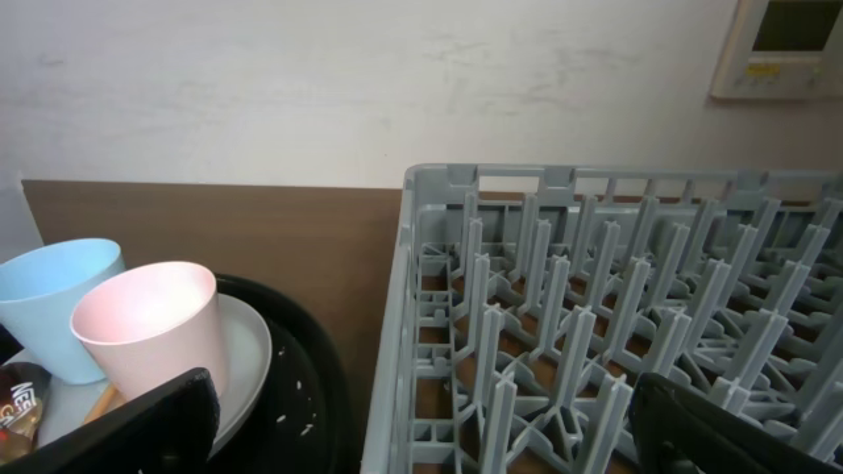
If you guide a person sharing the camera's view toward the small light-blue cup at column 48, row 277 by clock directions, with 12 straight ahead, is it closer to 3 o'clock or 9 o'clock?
9 o'clock
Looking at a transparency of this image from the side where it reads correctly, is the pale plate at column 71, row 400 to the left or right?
Left
